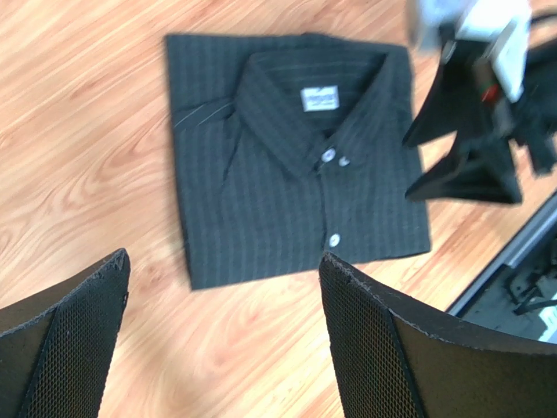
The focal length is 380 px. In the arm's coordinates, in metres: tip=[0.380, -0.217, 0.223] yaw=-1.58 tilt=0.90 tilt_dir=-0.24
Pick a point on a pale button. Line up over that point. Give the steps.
Pale button: at (329, 154)
Going straight down, the gripper lands at: (162, 230)
Offset right in the picture ≈ 0.155 m
Offset up in the picture ≈ 0.074 m
Picture right, in the arm's axes = (cos(yaw), sin(yaw)) = (cos(-1.58), sin(-1.58)) = (-0.009, -1.000)
Picture up, in the arm's axes = (-sin(yaw), cos(yaw)) = (1.000, -0.009)
Move = offset right × picture right + offset up × picture up = 0.155 × (-0.009, -1.000) + 0.074 × (1.000, -0.009) = (0.073, -0.156) m
Target = tip + move = (0.380, -0.217) + (0.073, -0.156) = (0.453, -0.373) m
Length of the move = √(0.073² + (-0.156)²) = 0.172 m
Lined up already (within 0.02 m)? 0.172 ≥ 0.02, so no
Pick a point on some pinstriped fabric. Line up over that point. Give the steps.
Pinstriped fabric: at (270, 201)
Going straight down, the gripper lands at: (162, 230)
Offset right in the picture ≈ 0.107 m
Offset up in the picture ≈ 0.029 m
Picture right, in the arm's axes = (cos(yaw), sin(yaw)) = (cos(-1.58), sin(-1.58)) = (-0.009, -1.000)
Picture up, in the arm's axes = (-sin(yaw), cos(yaw)) = (1.000, -0.009)
Move = offset right × picture right + offset up × picture up = 0.107 × (-0.009, -1.000) + 0.029 × (1.000, -0.009) = (0.028, -0.107) m
Target = tip + move = (0.380, -0.217) + (0.028, -0.107) = (0.408, -0.324) m
Length of the move = √(0.028² + (-0.107)²) = 0.111 m
Lined up already (within 0.02 m)? 0.111 ≥ 0.02, so no
